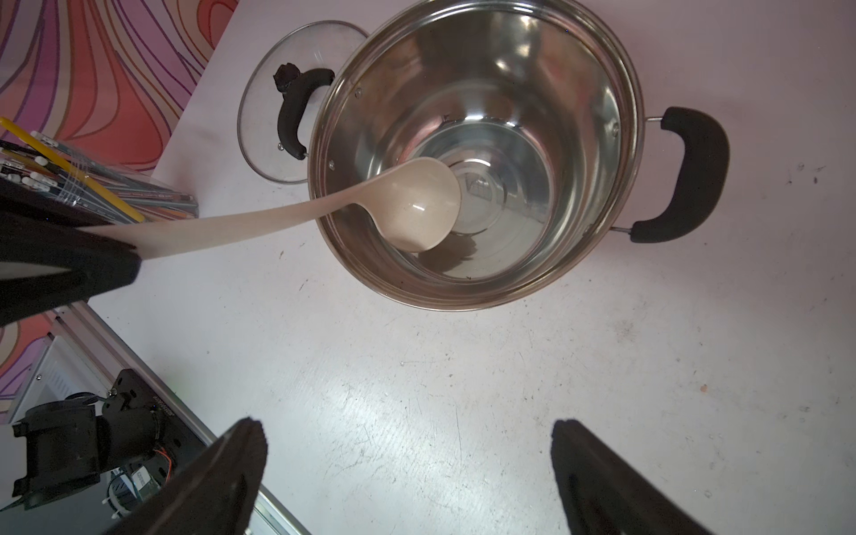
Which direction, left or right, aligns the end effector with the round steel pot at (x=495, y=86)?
Right!
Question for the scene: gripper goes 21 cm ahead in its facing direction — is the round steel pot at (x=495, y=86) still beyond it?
Yes
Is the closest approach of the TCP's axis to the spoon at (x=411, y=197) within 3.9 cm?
Yes
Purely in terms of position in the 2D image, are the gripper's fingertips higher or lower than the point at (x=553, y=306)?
Lower.
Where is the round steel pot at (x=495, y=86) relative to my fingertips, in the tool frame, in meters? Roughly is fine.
Right: 0.08 m, then up: 0.11 m, then forward: 0.30 m.
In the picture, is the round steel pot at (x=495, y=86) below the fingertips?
No.
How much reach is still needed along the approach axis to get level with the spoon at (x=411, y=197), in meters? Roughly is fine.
0.22 m.
